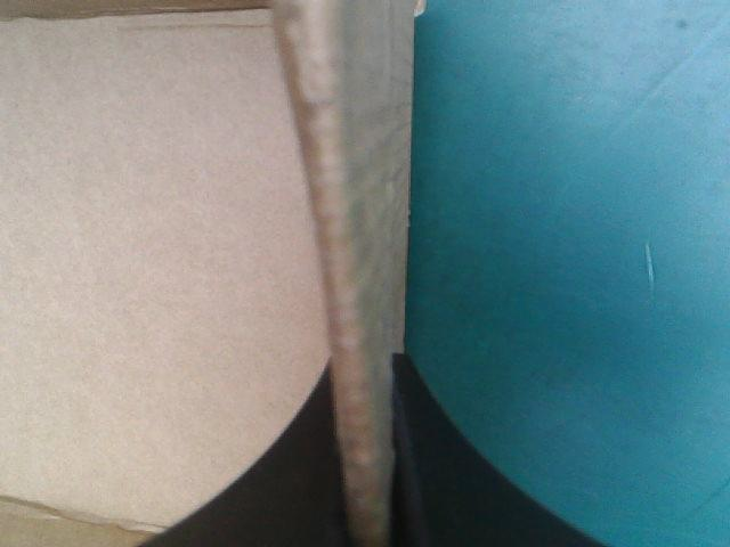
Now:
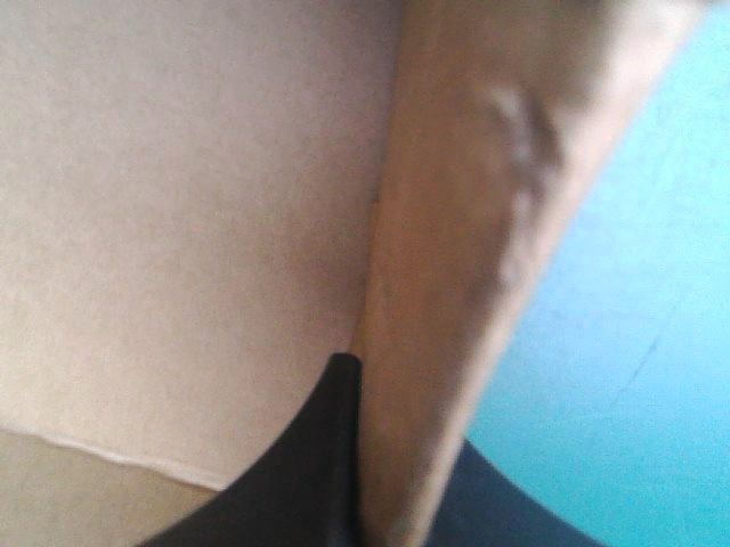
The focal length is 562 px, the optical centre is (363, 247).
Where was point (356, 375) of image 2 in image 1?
on the gripper
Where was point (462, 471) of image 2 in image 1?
on the gripper
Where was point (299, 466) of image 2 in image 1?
on the gripper
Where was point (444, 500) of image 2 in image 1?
on the gripper
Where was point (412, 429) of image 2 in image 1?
on the gripper
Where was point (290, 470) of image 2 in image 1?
on the gripper
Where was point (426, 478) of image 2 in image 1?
on the gripper
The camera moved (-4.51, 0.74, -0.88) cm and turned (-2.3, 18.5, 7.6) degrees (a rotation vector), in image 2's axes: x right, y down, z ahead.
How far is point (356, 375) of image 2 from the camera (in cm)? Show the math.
In image 1: it moves with the camera, so can't triangulate
Depth ≈ 10.7 cm
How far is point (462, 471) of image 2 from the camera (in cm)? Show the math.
In image 1: it moves with the camera, so can't triangulate
Depth ≈ 7.7 cm
